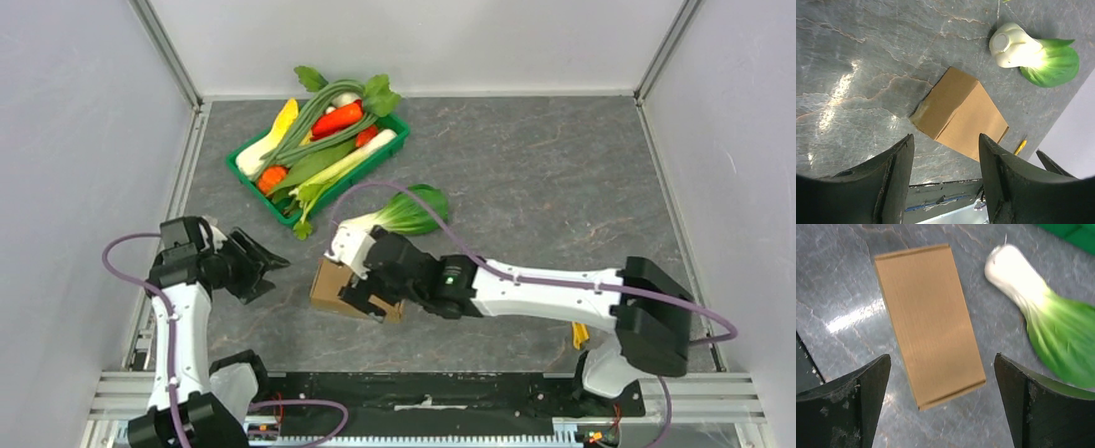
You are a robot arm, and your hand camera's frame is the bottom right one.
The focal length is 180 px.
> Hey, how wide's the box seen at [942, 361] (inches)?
about 3.5 in
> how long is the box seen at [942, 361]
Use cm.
about 18.0 cm
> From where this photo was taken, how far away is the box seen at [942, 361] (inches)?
about 8.5 in
